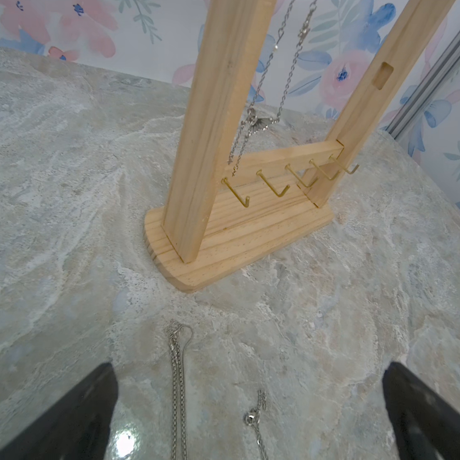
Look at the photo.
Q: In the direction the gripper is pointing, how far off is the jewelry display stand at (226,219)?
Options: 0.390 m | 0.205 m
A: 0.205 m
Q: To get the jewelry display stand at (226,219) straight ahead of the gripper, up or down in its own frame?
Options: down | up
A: down
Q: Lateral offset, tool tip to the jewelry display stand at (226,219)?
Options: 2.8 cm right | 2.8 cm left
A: 2.8 cm left
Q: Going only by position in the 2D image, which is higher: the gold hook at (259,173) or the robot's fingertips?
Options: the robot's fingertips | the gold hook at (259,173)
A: the gold hook at (259,173)
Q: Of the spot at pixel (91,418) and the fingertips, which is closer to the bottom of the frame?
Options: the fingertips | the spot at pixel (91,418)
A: the spot at pixel (91,418)
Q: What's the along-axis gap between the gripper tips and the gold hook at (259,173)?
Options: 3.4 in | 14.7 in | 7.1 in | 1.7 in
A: 7.1 in
